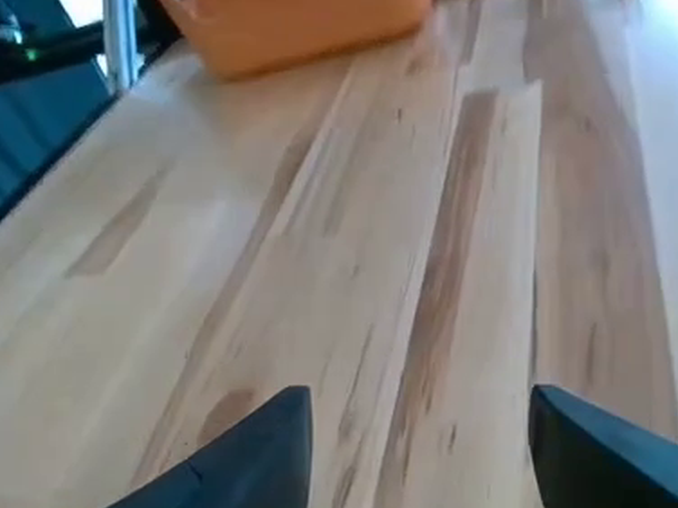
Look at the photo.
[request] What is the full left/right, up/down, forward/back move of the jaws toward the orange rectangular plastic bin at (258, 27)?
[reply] left 91 mm, up 97 mm, forward 361 mm
